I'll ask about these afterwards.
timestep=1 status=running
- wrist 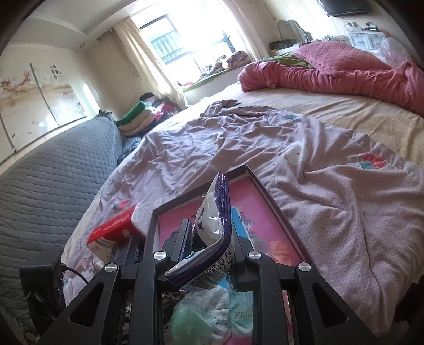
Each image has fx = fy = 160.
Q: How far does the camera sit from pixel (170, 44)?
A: ~251.2 cm.
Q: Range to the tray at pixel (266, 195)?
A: ~24.4 cm.
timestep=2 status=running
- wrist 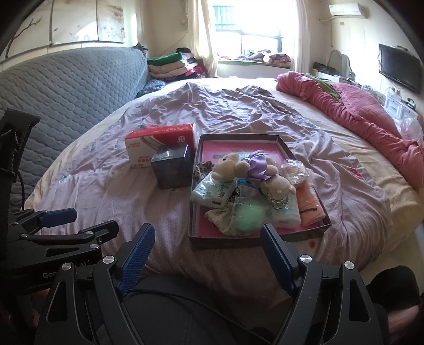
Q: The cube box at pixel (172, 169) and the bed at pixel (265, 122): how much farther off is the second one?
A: ~20.6 cm.
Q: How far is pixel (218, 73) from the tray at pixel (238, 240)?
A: ~304.5 cm.
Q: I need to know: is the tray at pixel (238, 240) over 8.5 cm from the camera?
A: Yes.
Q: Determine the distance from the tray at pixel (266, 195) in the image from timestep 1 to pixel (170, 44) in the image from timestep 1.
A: ~383.5 cm.
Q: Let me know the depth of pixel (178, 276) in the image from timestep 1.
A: ~6.6 cm.
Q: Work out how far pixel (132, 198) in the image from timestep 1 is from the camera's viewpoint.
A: ~53.7 cm.
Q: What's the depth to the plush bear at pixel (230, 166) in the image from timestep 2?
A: ~23.7 cm.
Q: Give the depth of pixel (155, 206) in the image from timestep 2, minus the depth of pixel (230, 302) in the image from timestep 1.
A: 16.5 cm.
